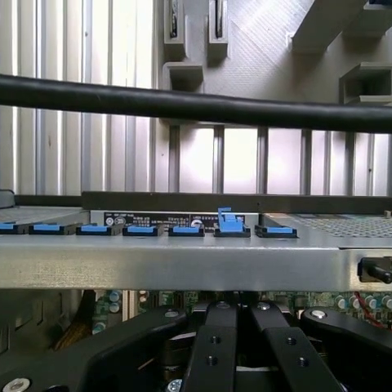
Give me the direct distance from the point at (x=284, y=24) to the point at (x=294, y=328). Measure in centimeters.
About 26.7 cm apart.
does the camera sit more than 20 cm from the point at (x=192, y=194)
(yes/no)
yes
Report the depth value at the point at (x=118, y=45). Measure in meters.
It's roughly 0.284 m from the lens.
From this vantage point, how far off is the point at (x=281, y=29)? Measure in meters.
It's roughly 0.276 m from the lens.
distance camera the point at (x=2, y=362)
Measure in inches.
Somewhere near 6.7 in.
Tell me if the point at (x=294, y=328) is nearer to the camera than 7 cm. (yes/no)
no
